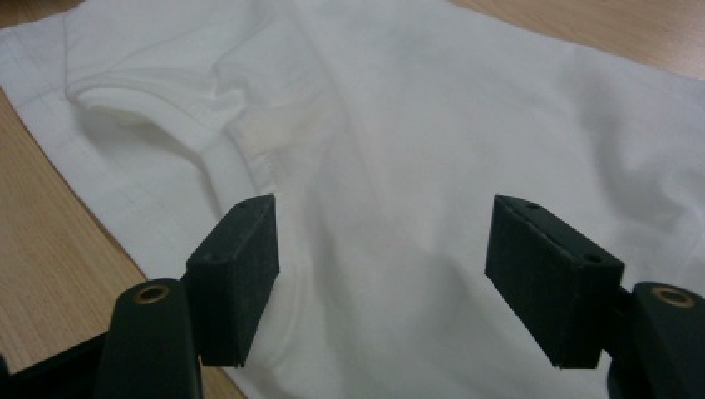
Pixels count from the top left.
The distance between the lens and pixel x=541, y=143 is 16 cm.
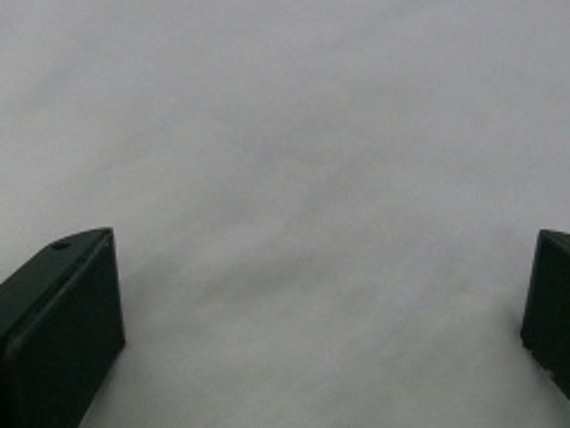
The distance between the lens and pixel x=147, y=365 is 9 cm.
